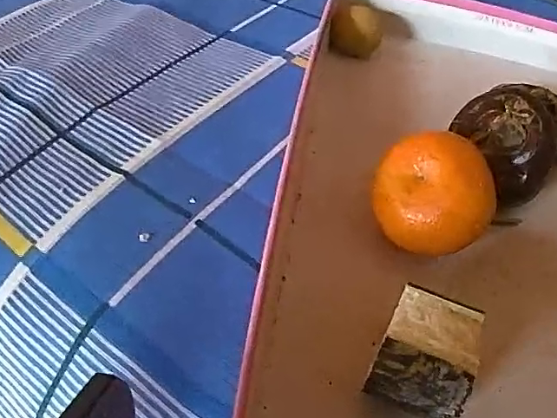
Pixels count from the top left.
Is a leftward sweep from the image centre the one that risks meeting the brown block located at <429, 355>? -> No
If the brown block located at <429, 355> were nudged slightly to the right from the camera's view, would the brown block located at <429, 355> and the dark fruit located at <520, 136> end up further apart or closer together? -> Closer together
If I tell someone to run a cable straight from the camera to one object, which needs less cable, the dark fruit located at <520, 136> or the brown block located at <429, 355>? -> The brown block
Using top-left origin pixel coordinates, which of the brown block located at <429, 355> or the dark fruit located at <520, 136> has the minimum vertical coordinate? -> The dark fruit
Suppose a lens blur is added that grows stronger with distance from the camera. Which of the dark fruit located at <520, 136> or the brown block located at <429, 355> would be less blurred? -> The brown block
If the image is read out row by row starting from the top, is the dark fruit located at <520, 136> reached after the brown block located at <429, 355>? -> No
